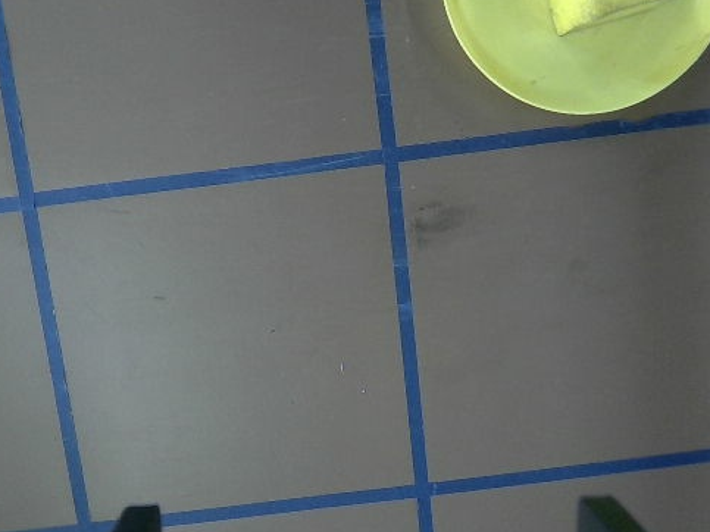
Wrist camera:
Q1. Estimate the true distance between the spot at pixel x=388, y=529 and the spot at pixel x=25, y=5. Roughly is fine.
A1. 434 mm.

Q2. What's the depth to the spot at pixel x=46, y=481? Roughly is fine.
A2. 473 mm.

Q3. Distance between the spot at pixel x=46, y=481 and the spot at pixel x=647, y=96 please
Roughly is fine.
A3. 481 mm.

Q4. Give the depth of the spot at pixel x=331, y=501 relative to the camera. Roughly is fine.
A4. 489 mm.

